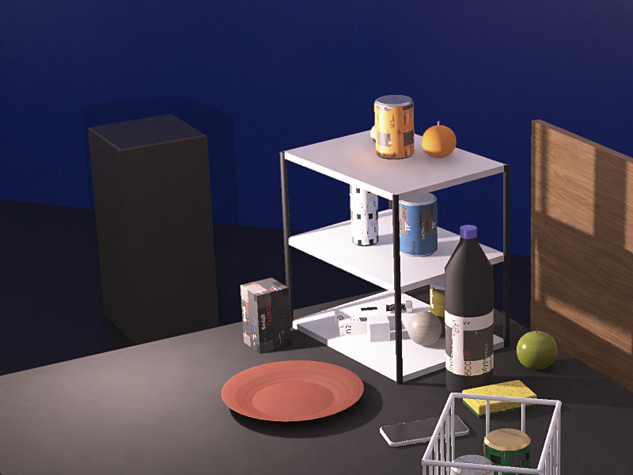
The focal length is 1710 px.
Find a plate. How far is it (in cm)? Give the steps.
Location: (292, 390)
Edges: (221, 390), (362, 390)
Span in pixels = 362 - 221 = 141 px
Real span ≈ 25.9 cm
Depth = focal length · real span / span in pixels = 1710 · 25.9 / 141 = 314.1 cm
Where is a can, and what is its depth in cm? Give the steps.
Location: (394, 127)
Edges: (393, 95), (395, 159)
Span in pixels = √((395 - 393)² + (159 - 95)²) = 64 px
Real span ≈ 12.2 cm
Depth = focal length · real span / span in pixels = 1710 · 12.2 / 64 = 326.0 cm
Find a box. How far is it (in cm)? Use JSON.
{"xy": [354, 320], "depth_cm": 339.4}
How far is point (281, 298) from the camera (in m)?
3.345
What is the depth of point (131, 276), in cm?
507.0
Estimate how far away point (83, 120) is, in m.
6.251
